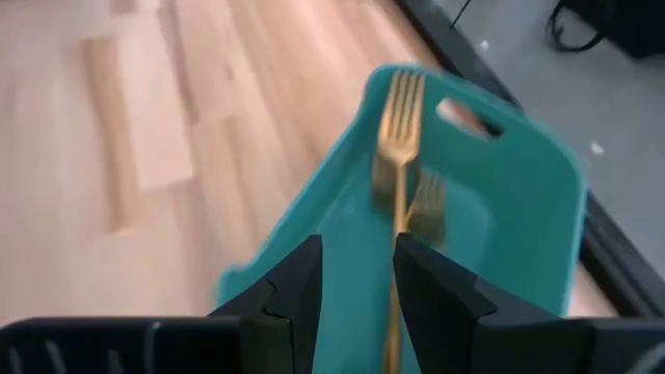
<question>From the camera's view, compared with the teal bin at (515,185), is the gold fork at (398,150) right or left?</question>
<answer>left</answer>
<question>If the gripper were moved 7 cm forward, would its fingertips pass beyond the teal bin at (515,185)? Answer yes or no.</question>
<answer>no</answer>
<question>Does pushing the gripper 30 cm ahead make its fingertips undershoot the gold fork at (398,150)? Answer yes or no.</question>
<answer>no</answer>
